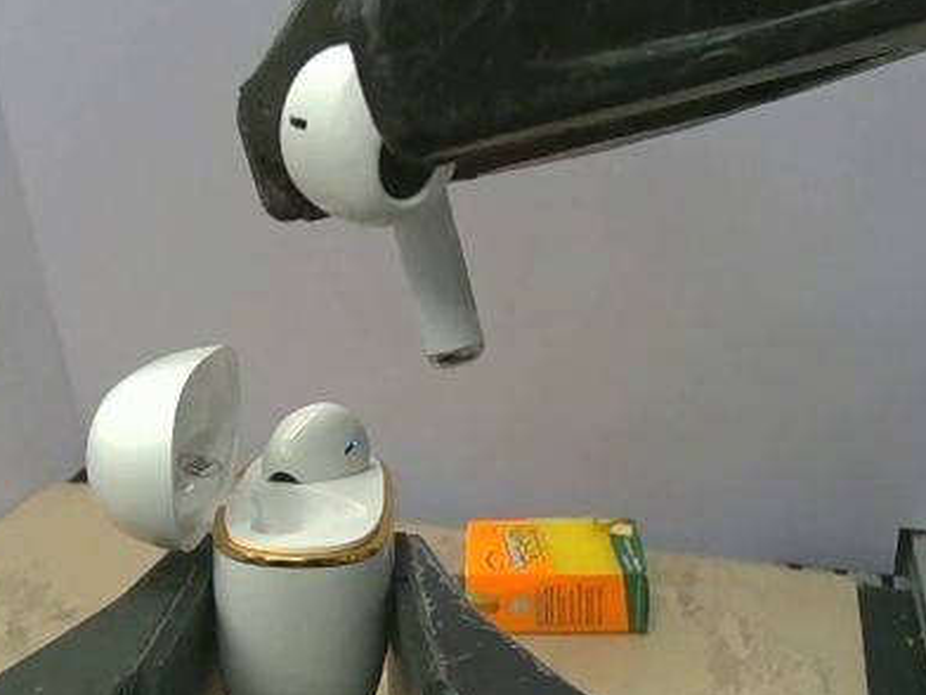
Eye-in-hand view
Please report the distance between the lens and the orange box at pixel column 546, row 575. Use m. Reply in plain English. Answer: The orange box at pixel column 546, row 575 sits about 0.588 m away.
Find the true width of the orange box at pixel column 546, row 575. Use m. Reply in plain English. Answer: I'd put it at 0.080 m.
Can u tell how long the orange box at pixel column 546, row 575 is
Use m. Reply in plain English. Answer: around 0.117 m
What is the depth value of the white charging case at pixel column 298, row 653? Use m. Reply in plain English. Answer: Depth: 0.112 m.
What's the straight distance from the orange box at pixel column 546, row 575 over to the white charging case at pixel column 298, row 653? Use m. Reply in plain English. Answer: approx 0.499 m
